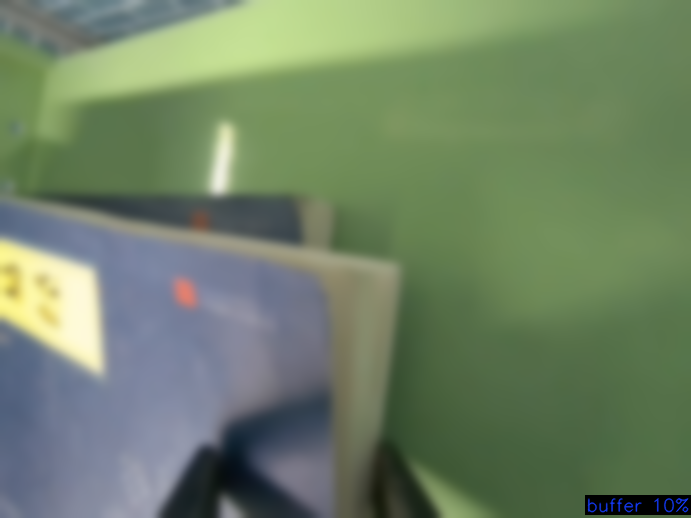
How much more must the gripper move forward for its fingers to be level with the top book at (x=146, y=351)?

0.021 m

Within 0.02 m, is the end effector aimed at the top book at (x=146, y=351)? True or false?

False

